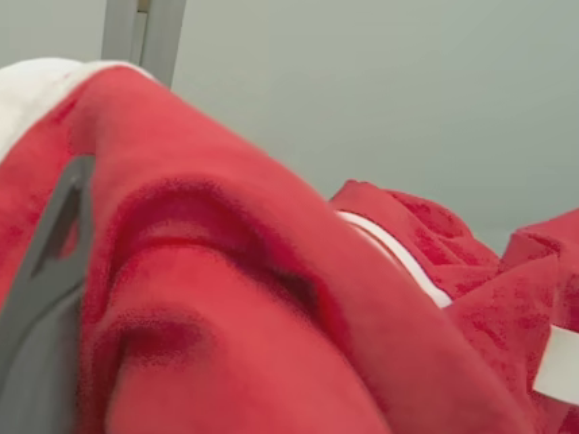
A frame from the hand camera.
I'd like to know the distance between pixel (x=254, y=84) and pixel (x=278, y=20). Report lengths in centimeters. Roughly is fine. 7 centimeters.
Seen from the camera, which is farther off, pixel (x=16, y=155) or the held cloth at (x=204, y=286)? Pixel (x=16, y=155).
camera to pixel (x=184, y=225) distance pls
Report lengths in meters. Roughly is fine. 0.08 meters.
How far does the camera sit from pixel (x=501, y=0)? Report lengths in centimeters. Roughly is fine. 81 centimeters.
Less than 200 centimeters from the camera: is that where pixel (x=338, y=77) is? Yes.
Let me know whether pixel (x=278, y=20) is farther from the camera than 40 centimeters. Yes.
